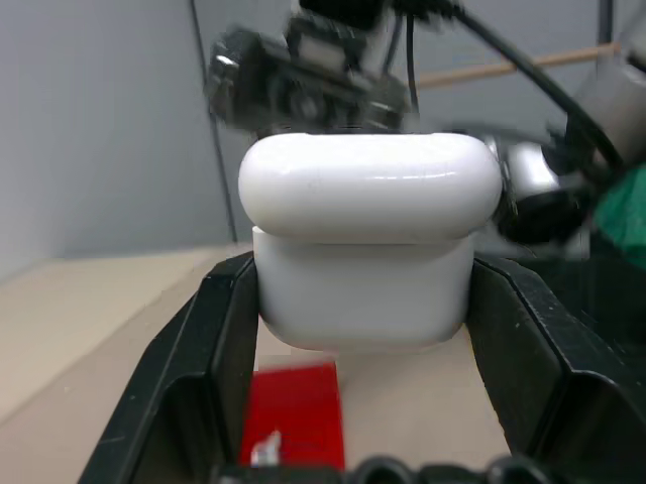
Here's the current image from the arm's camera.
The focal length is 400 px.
1. Okay, the white case near (368, 242) versus point (553, 197): which one's closer to the camera?
white case near (368, 242)
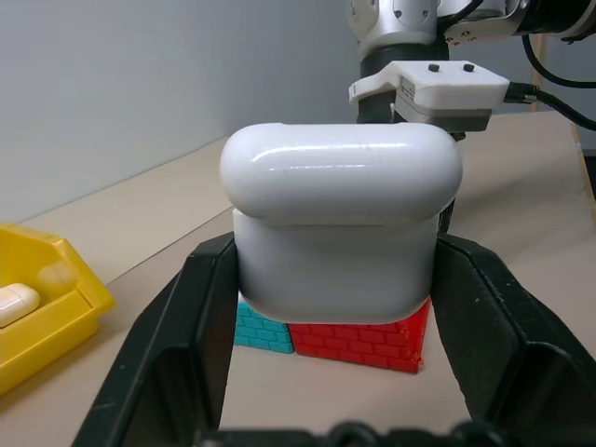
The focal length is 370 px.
2. Okay, point (142, 338) versus the white case near (340, 228): which one's closer to the camera?
point (142, 338)
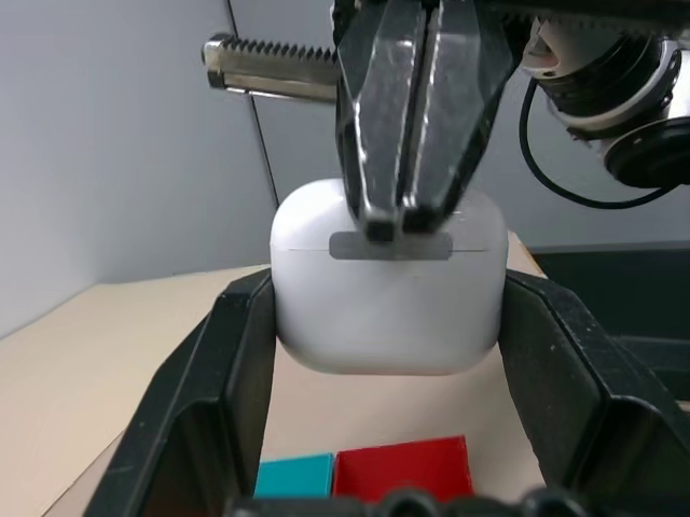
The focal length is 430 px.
3. Okay, the white case near (388, 284) versus point (457, 119): which one's closer to the camera?
point (457, 119)
